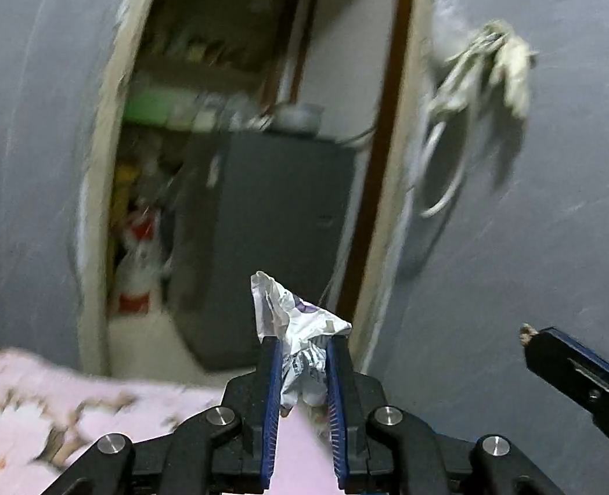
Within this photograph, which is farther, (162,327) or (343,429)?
(162,327)

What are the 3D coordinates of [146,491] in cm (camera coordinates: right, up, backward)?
(-3.6, -5.5, -6.1)

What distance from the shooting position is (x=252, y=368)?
129.9 cm

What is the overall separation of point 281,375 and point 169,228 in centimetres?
158.5

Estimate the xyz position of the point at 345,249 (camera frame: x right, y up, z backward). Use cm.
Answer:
(15.0, -0.6, -131.5)

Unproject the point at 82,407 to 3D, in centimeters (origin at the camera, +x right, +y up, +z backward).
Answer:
(-20.6, -14.8, -26.0)

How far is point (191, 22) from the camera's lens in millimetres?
1607

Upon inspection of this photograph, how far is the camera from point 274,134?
108.2cm

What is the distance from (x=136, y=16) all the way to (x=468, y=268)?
93.3cm

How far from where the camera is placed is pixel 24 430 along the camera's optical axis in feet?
0.68

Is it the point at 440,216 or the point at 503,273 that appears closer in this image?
the point at 503,273

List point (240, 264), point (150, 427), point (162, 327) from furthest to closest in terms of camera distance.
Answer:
point (162, 327)
point (240, 264)
point (150, 427)

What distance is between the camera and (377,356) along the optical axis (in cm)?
102.4

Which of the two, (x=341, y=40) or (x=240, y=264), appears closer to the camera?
(x=240, y=264)

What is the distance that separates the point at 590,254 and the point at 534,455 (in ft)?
1.54

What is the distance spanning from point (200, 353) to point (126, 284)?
0.54 m

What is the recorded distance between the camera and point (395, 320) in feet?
3.29

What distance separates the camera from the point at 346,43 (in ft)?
4.64

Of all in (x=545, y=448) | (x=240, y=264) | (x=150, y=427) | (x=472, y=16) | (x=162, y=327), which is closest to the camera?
(x=150, y=427)

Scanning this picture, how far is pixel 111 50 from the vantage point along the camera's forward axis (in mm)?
502

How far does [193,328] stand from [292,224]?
1.728 feet

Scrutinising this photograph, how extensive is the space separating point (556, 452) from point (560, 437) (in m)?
0.04

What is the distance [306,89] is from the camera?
5.631 feet
